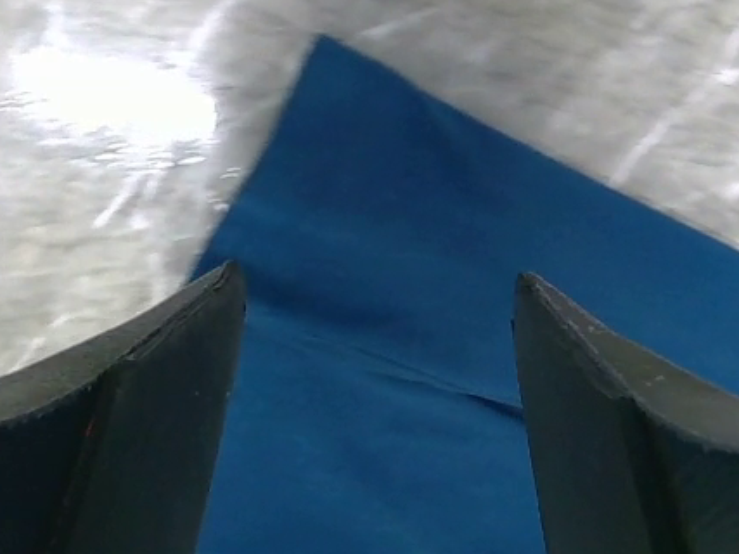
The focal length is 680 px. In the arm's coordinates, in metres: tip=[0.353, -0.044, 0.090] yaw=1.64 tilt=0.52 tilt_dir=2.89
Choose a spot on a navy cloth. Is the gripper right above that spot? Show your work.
Navy cloth: pixel (385, 222)
Going straight down, the gripper lands at: (346, 171)
Gap right in the picture ≈ 0.013 m
Gap up in the picture ≈ -0.019 m
Picture right, in the arm's axes = (cos(yaw), sin(yaw)) = (cos(1.64), sin(1.64)) = (-0.069, 0.998)
Picture up, in the arm's axes = (-sin(yaw), cos(yaw)) = (-0.998, -0.069)
Move = gap right * picture right + gap up * picture up = 0.013 * (-0.069, 0.998) + (-0.019) * (-0.998, -0.069) = (0.018, 0.014) m
Goal = tip + move = (0.353, -0.044) + (0.018, 0.014) = (0.371, -0.030) m
Distance to move = sqrt(0.018^2 + 0.014^2) = 0.023 m
Lined up (within 0.02 m)? 0.023 >= 0.02, so no
